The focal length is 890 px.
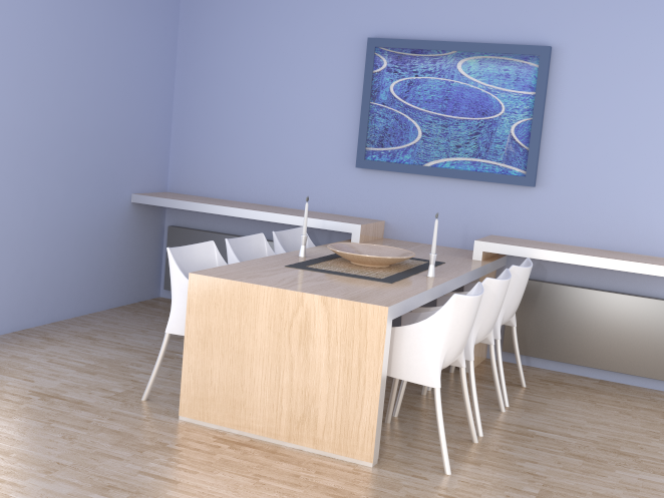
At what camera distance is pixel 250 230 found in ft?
22.0

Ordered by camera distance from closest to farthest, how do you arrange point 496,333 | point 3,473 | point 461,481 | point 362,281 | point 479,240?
1. point 3,473
2. point 461,481
3. point 362,281
4. point 496,333
5. point 479,240

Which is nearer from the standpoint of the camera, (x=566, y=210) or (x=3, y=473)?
(x=3, y=473)

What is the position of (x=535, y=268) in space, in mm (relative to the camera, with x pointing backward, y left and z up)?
(-5879, -1341, -125)

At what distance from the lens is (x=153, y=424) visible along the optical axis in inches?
165

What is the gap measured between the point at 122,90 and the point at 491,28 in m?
2.59

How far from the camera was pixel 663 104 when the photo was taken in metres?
5.47

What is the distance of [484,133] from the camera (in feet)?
19.2

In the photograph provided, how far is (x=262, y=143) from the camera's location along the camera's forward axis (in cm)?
660

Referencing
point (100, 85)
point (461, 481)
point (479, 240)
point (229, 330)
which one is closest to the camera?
point (461, 481)

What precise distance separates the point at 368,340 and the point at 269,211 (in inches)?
96.6

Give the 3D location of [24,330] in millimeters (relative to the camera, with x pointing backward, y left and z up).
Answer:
(-5679, 1962, -518)

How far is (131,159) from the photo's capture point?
6.49 metres

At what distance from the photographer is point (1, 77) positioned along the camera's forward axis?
5.21 meters

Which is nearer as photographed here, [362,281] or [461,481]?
[461,481]

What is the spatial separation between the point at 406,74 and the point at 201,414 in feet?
9.53

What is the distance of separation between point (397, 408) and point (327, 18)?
3009mm

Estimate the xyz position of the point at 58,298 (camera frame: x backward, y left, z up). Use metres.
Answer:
(-5.96, 1.83, -0.33)

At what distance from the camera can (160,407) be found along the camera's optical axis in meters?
4.44

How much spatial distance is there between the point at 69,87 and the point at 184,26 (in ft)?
4.37

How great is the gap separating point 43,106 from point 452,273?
9.05 feet

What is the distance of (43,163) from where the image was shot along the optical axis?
5646 mm

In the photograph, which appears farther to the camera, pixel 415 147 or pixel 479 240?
pixel 415 147
